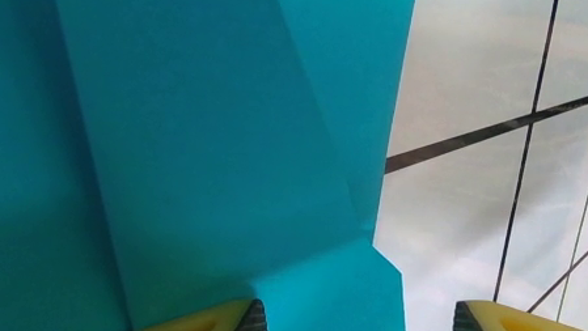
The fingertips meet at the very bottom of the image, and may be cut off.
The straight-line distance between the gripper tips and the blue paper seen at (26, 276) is 5.4 cm.
